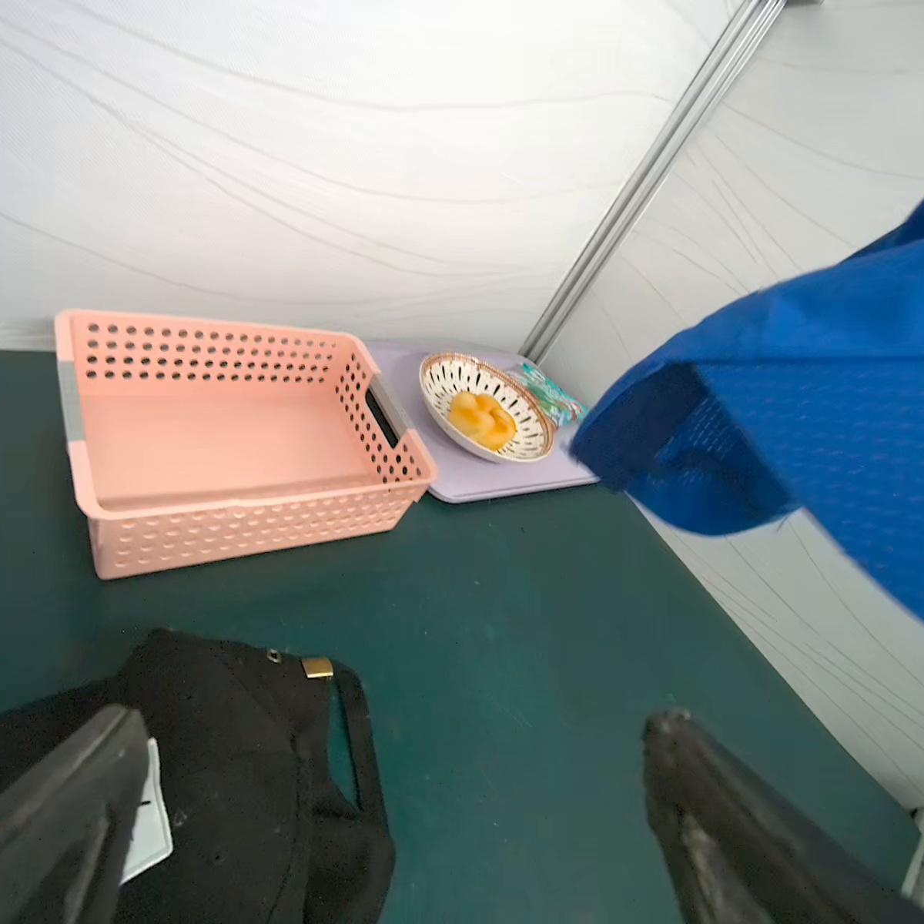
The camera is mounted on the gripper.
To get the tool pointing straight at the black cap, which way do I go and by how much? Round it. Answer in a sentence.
The horizontal and vertical correction to target the black cap is 8 cm to the left and 16 cm down.
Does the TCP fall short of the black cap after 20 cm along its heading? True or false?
False
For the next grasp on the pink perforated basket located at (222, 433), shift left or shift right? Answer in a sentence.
To grasp the pink perforated basket, the jaws have to slide left.
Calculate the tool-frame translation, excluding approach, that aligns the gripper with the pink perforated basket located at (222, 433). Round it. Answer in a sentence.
The in-plane displacement from the gripper axis to the pink perforated basket located at (222, 433) amounts to 16 cm to the left and 13 cm down.
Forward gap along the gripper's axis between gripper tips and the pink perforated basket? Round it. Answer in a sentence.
For the fingertips to be even with the pink perforated basket, the arm must advance 39 cm.
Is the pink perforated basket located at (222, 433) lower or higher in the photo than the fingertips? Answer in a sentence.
In the photo, the pink perforated basket located at (222, 433) appears higher than the fingertips.
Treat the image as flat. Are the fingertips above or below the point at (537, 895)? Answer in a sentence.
The fingertips appear above the point at (537, 895) in the image.
